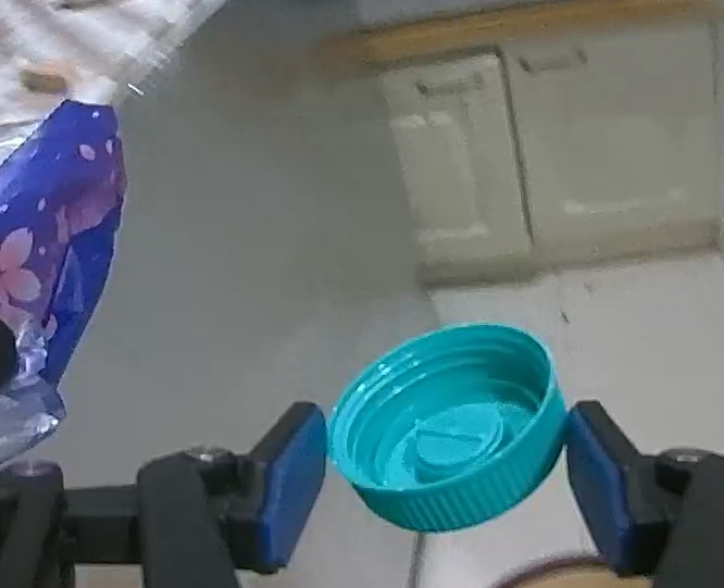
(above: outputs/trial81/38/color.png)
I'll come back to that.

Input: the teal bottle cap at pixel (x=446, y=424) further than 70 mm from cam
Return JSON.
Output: {"value": true}
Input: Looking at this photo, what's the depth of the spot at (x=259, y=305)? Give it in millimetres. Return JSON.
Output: {"value_mm": 691}
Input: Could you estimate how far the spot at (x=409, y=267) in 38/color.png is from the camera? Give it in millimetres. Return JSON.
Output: {"value_mm": 1225}
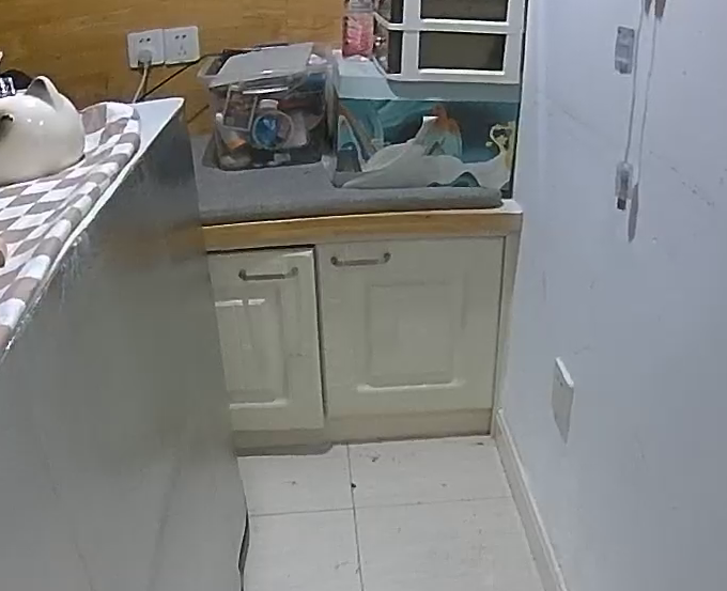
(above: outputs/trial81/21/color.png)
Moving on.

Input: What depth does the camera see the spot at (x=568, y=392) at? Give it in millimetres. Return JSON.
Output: {"value_mm": 1156}
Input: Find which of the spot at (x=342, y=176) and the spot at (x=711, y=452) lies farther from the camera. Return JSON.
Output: {"value": "spot at (x=342, y=176)"}
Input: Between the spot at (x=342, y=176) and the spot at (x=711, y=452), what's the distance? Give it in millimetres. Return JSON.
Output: {"value_mm": 910}
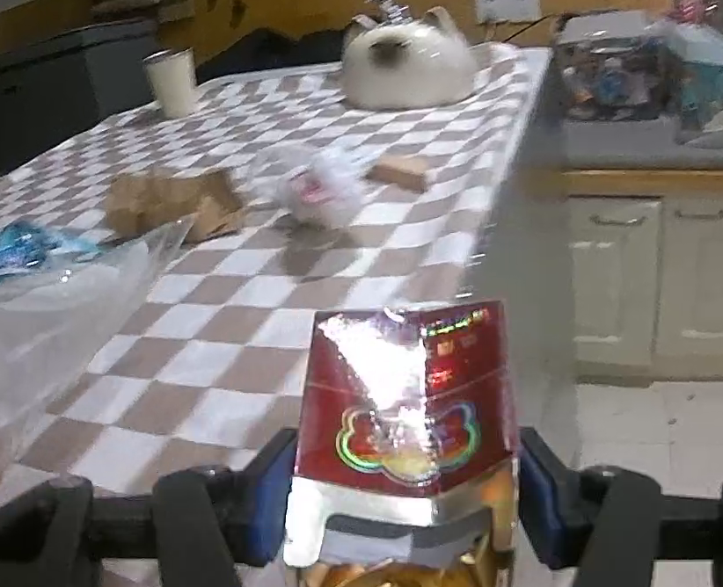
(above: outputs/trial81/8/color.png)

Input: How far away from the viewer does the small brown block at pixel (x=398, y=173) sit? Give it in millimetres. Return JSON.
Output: {"value_mm": 534}
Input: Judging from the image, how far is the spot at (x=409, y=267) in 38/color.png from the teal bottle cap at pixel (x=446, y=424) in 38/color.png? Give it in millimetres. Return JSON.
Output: {"value_mm": 1077}
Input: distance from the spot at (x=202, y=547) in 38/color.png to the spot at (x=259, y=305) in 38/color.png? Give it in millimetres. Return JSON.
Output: {"value_mm": 617}
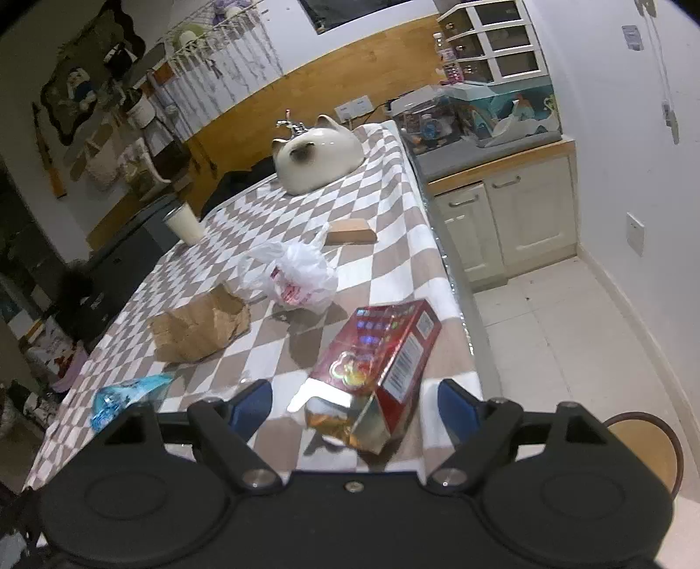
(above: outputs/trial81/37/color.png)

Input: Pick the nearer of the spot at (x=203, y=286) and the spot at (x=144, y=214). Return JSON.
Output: {"value": "spot at (x=203, y=286)"}
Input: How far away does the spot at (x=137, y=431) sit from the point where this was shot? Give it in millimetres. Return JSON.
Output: {"value_mm": 71}
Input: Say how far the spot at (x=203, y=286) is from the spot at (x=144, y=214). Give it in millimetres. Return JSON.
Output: {"value_mm": 1269}
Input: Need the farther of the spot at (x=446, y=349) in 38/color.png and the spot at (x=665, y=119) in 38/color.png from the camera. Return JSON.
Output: {"value": "spot at (x=665, y=119) in 38/color.png"}
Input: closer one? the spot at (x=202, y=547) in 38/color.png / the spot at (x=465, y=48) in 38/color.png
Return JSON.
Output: {"value": "spot at (x=202, y=547) in 38/color.png"}
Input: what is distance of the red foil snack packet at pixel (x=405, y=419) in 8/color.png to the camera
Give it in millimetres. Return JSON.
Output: {"value_mm": 134}
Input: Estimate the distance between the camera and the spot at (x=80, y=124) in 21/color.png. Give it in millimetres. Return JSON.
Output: {"value_mm": 941}
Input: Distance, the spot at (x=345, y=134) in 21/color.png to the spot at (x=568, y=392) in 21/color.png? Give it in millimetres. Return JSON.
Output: {"value_mm": 602}
